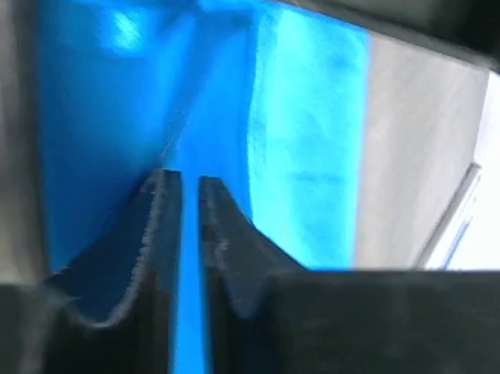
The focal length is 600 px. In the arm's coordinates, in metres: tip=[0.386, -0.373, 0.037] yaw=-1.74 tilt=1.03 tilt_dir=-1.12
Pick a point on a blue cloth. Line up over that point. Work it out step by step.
Blue cloth: pixel (184, 73)
Going straight down, the gripper lands at: (134, 165)
Offset right in the image ≈ 0.008 m
Offset up in the image ≈ 0.026 m
Image right, in the arm's axes = (cos(yaw), sin(yaw)) = (cos(-1.74), sin(-1.74)) = (-0.168, -0.986)
Image up, in the arm's axes = (-sin(yaw), cos(yaw)) = (0.986, -0.168)
Move = offset right × image right + offset up × image up = 0.008 × (-0.168, -0.986) + 0.026 × (0.986, -0.168) = (0.024, -0.012) m
New position = tip + move = (0.386, -0.373) + (0.024, -0.012) = (0.410, -0.385) m
Length of the move = √(0.024² + (-0.012)²) = 0.027 m
Lined up before the move (within 0.02 m)? 0.027 ≥ 0.02, so no
